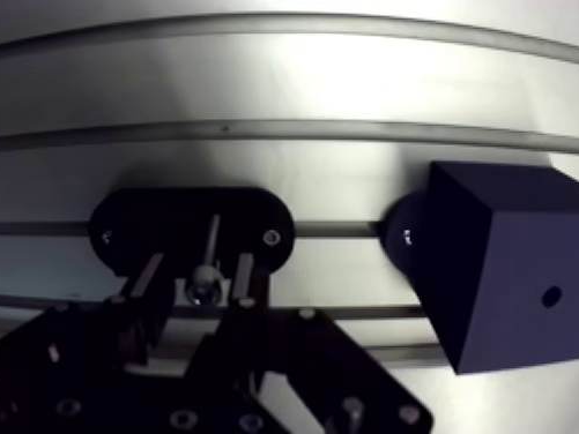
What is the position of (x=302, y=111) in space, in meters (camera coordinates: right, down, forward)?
(0.006, -0.048, 0.199)

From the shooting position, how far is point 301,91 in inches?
7.72

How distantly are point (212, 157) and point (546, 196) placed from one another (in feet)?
0.50

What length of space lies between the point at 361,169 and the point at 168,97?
97 mm

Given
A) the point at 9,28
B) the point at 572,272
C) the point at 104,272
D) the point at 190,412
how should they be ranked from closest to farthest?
the point at 190,412, the point at 572,272, the point at 9,28, the point at 104,272

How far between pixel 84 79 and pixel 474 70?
18.8cm

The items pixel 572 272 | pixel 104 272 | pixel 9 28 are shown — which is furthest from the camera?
pixel 104 272

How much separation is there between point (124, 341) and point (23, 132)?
0.485 ft

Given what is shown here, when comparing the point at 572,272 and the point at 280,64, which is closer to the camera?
the point at 572,272

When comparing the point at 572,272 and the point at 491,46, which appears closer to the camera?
the point at 572,272

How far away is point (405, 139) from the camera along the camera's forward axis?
20.9 cm

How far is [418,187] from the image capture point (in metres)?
0.21

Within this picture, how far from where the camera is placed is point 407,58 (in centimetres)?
19.1

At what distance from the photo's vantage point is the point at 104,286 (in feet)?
0.76

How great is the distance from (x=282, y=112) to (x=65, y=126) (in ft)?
0.36

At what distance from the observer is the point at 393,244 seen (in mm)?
213

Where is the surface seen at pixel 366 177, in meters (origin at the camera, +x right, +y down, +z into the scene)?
(0.037, -0.019, 0.211)

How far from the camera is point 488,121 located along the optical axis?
200mm

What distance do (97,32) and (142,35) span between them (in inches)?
0.96

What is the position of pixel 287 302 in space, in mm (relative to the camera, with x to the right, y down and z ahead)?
(-1, 46, 235)

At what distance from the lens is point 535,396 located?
0.26 metres

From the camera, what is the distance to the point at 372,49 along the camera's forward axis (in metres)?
0.19

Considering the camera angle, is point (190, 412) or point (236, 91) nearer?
point (190, 412)
